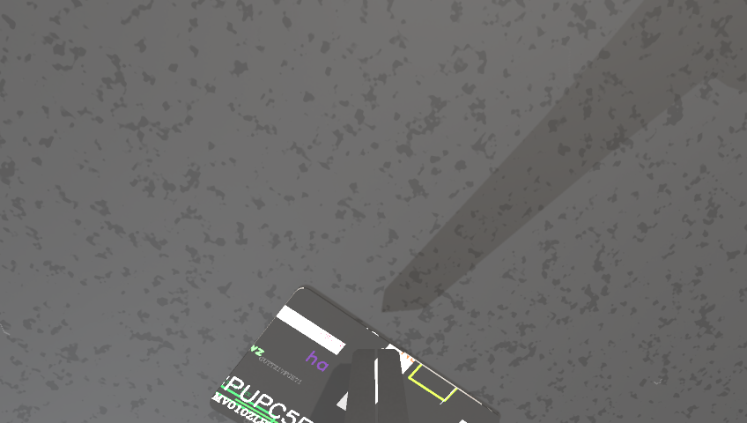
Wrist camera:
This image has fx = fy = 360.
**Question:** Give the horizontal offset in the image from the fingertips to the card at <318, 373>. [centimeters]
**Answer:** Left: 1.9 cm

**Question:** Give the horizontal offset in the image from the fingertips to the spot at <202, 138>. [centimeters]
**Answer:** Left: 4.8 cm

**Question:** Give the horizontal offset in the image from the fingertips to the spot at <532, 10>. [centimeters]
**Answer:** Right: 4.1 cm

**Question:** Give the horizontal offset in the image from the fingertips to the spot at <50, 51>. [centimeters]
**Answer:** Left: 8.3 cm

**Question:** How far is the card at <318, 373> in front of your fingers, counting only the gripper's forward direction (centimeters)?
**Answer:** ~0.5 cm

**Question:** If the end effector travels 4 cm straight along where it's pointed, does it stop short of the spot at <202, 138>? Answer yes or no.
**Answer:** No

